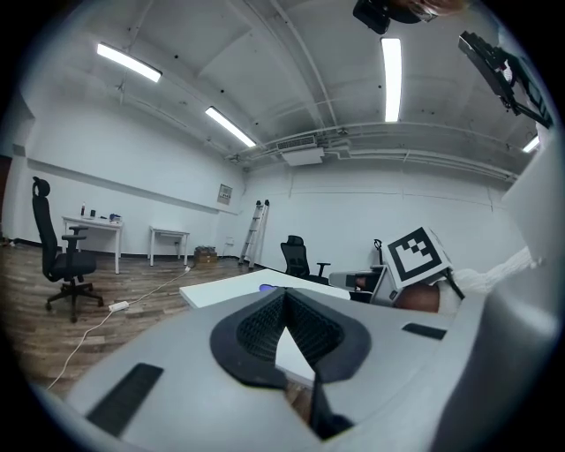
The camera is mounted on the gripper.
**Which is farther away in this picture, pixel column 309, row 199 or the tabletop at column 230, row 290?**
Pixel column 309, row 199

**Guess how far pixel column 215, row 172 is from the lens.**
About 10.8 ft

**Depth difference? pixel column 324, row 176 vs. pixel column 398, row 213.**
About 2.9 ft

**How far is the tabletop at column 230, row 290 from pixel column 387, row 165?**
About 11.2 ft

